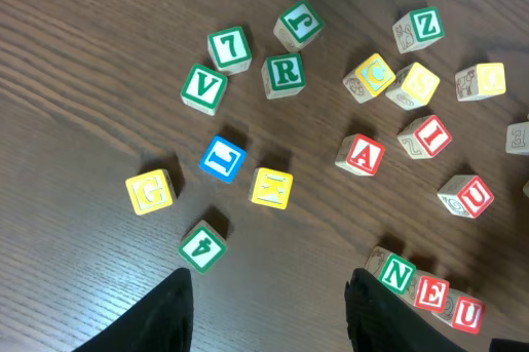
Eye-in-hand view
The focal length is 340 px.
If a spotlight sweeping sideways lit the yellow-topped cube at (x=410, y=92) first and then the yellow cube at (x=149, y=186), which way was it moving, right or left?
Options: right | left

left

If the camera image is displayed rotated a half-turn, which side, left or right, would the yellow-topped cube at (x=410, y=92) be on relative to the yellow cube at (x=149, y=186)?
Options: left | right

left

